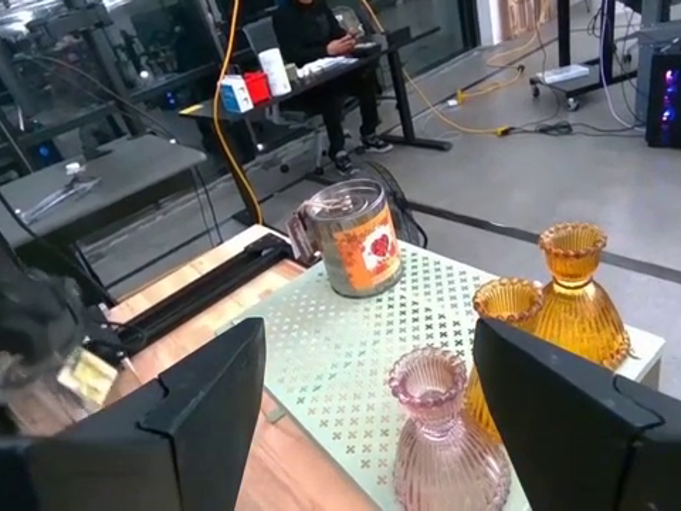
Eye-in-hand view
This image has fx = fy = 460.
**Question:** distance from camera to the point at <488, 224>? Answer in a sentence.
**Answer:** I'd estimate 2.2m.

**Question:** From this vantage point, how far off is the point at <511, 156>? Tell me briefly.
**Answer:** Somewhere near 2.8m.

**Question:** how far is the point at <406, 369> from the point at <23, 233> in real life
Tell me briefly.
**Answer:** ~0.9m

**Question:** i need the depth for the point at <207, 264>
Tell me briefly.
**Answer:** Somewhere near 0.9m.

**Question:** Length of the straight line joining the point at <586, 27> and the point at <484, 227>? Tell me briefly.
**Answer:** Roughly 2.4m in a straight line.

